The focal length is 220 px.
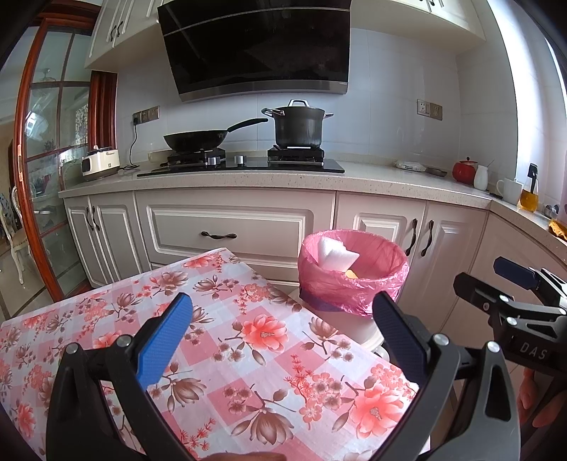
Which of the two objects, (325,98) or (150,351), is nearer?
(150,351)

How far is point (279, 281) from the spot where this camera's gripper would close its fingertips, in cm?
62.9

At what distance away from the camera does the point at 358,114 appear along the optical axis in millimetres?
959

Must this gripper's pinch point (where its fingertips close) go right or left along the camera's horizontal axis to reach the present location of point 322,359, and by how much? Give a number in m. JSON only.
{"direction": "right", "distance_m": 0.060}

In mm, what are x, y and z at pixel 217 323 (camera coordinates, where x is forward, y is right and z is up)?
(345, -113, -156)

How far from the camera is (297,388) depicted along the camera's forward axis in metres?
0.238

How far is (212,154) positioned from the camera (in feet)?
2.792

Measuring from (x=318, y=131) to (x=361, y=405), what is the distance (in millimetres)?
831

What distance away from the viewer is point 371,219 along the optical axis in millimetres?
616

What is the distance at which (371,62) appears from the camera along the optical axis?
2.693 ft

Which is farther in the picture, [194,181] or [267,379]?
[194,181]

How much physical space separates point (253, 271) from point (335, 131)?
0.872 meters

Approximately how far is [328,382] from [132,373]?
11.01 inches

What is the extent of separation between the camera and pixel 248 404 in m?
0.212

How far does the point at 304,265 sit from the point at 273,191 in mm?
278

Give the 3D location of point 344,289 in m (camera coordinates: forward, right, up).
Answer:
(0.359, 0.108, -0.097)

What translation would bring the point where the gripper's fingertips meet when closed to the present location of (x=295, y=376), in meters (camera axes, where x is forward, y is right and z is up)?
(0.126, 0.019, -0.164)

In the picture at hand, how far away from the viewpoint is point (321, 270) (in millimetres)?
381

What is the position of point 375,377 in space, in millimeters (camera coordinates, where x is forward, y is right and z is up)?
(243, 133, -206)

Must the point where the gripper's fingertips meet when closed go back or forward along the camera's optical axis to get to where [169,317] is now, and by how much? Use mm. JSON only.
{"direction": "back", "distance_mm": 50}

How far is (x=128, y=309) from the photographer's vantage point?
1.130ft

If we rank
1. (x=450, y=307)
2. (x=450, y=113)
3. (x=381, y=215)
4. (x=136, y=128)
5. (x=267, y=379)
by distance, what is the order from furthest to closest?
(x=136, y=128), (x=450, y=113), (x=450, y=307), (x=381, y=215), (x=267, y=379)

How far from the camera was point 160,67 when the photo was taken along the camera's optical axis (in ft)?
3.139

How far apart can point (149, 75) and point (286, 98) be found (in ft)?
3.272

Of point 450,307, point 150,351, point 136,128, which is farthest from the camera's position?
point 136,128

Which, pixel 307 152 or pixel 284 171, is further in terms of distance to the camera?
pixel 307 152

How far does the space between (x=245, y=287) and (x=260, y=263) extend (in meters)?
0.285
